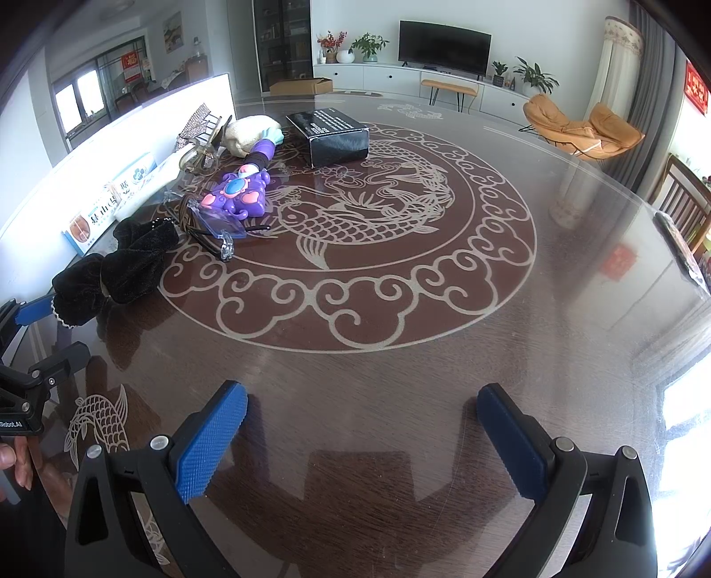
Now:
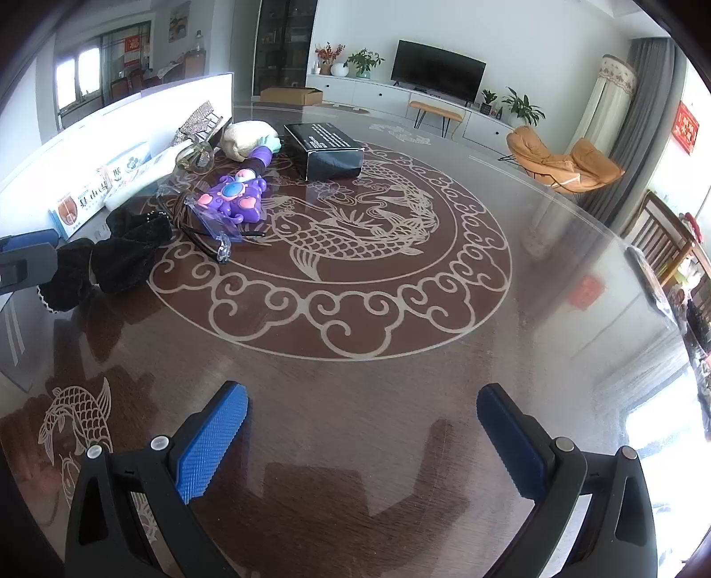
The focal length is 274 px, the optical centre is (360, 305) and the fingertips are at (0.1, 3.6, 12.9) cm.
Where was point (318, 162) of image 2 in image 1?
[322, 147]
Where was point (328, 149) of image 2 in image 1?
[330, 133]
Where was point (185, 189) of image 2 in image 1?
[191, 192]
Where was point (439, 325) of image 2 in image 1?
[458, 307]
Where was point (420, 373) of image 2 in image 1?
[437, 361]
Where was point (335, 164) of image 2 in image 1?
[340, 148]
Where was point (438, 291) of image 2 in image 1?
[456, 270]
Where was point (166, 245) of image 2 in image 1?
[174, 249]
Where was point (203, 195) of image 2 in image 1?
[207, 196]
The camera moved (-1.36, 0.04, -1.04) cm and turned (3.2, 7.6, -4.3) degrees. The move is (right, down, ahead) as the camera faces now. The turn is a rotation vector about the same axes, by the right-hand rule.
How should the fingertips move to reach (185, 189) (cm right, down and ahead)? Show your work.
Same point in image 1: (191, 192)
Lens distortion: too large to triangulate
Estimated depth ≈ 21.2 cm
Right of the camera ≈ -17.2 cm
Down from the camera ≈ -11.5 cm
From the fingertips = (right, down, depth) - fingertips = (-17.2, -11.5, 21.2) - (0.1, 3.6, 12.9) = (-17.3, -15.1, 8.3) cm
Would closing now pinch that exact spot? no
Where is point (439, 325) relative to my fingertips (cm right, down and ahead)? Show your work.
Same point in image 1: (458, 307)
Lens distortion: small
Corrected for the turn = (458, 307) rotated by (-3.2, -7.6, 4.3) degrees = (418, 328)
Disparity in x = 418 - 439 = -21 px
Pixels from centre = 418 - 360 = 58 px
Depth = (focal length * move right - pixels from centre * move ahead) / disparity = (274 * (-1.36) - 58 * (-1.04)) / (-21) = (-372.64 - (-60.32)) / (-21) = -312.32 / (-21) = 14.9 cm
Right of the camera ≈ 4.5 cm
Down from the camera ≈ 1.1 cm
From the fingertips = (right, down, depth) - fingertips = (4.5, 1.1, 14.9) - (0.1, 3.6, 12.9) = (4.4, -2.5, 2.0) cm
Would closing now pinch that exact spot? no
